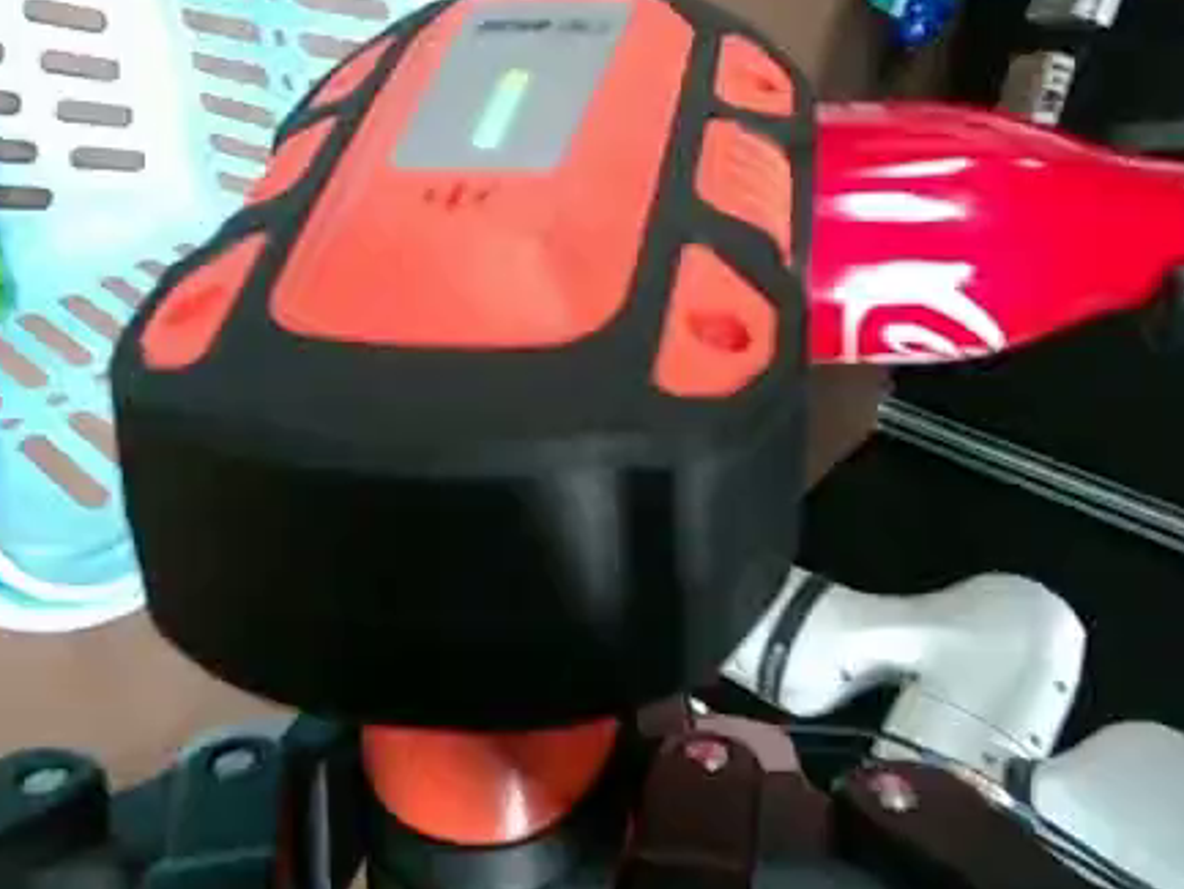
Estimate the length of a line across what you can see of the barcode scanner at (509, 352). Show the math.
True span ≈ 5.8 cm
Endpoints: (122, 343), (808, 359)
Span in pixels = √((808 − 122)² + (359 − 343)²) = 686 px
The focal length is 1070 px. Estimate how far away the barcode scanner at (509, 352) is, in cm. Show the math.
Depth = focal length × true span / span in pixels = 1070 × 5.8 / 686 = 9.0 cm
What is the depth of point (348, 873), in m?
0.12
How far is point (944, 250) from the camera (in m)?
0.18
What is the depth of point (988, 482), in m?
1.43
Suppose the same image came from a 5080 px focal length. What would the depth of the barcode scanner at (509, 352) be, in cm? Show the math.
Depth = focal length × true span / span in pixels = 5080 × 5.8 / 686 = 43.0 cm
